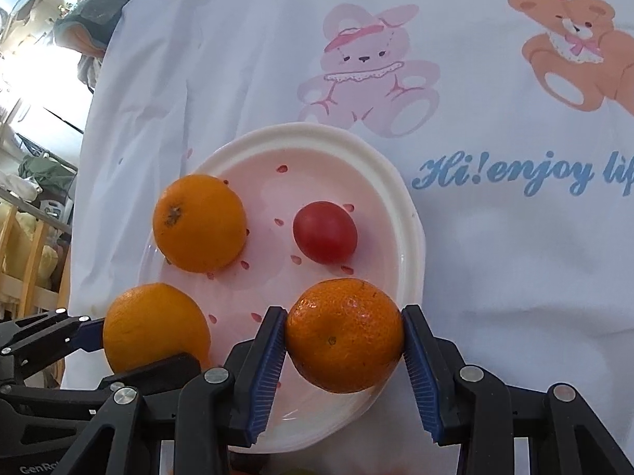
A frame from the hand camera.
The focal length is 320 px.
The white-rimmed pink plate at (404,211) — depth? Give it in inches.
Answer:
~6.0 inches
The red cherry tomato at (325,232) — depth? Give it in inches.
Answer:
~6.5 inches
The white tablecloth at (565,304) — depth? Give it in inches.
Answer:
~4.5 inches
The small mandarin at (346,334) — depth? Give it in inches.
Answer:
~3.9 inches
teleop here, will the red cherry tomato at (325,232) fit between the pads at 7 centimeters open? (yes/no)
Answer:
Yes
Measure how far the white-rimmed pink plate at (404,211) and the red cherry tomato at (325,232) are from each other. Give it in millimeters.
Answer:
~41 millimeters
